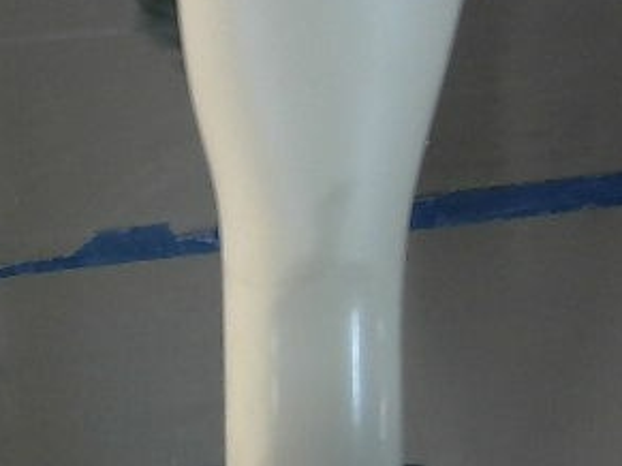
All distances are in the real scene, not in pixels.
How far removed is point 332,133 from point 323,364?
0.099ft

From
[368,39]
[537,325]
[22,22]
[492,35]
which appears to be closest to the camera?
[368,39]

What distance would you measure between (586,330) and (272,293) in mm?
193

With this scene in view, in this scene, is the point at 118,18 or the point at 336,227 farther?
the point at 118,18

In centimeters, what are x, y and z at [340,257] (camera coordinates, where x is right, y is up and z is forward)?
(0.4, -0.3, 13.1)

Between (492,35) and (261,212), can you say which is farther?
(492,35)

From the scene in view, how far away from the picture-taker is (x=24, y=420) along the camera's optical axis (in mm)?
281

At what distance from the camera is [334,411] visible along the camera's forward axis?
132 millimetres

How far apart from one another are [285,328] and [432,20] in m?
0.045

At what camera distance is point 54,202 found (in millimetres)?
268

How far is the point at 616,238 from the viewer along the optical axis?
0.976ft

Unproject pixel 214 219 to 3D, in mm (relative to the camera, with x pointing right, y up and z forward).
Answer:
(-27, 4, 276)

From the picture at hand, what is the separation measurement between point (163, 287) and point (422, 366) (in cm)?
8.0

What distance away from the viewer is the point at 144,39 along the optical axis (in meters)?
0.261

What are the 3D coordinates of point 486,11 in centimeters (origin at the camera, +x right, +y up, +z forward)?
(4.8, 6.1, 27.5)

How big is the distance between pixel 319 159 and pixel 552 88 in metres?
0.172

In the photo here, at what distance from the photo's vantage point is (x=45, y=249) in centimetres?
27.0

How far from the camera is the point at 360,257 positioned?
0.434 ft

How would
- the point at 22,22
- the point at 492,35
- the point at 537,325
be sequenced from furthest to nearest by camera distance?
the point at 537,325 → the point at 492,35 → the point at 22,22

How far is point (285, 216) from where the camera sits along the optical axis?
0.130 metres

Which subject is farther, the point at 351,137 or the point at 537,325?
the point at 537,325

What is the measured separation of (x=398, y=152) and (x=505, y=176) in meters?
0.160

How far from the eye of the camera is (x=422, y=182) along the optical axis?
11.17 inches
